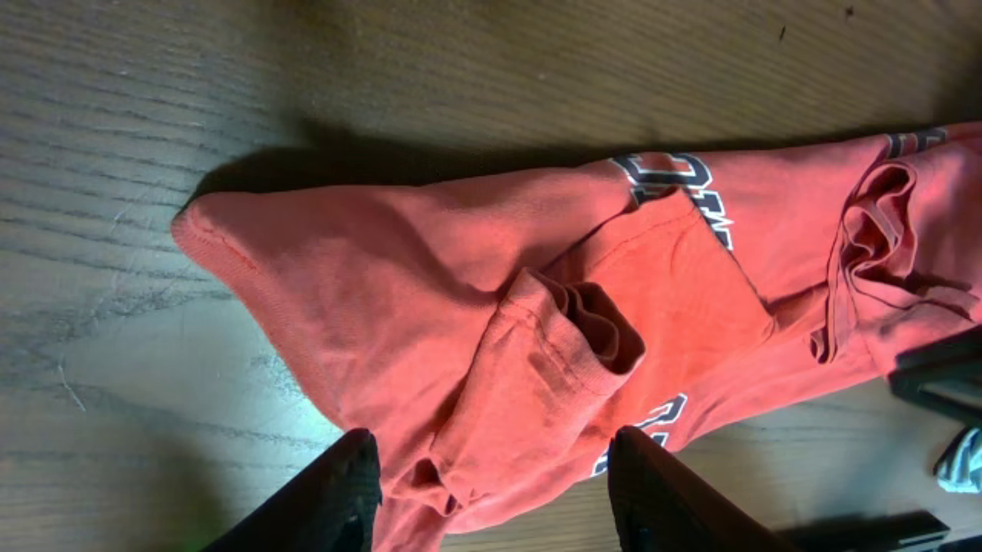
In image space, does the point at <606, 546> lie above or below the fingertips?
Below
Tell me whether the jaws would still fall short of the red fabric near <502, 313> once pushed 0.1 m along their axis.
No
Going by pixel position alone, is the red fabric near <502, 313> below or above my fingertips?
Above
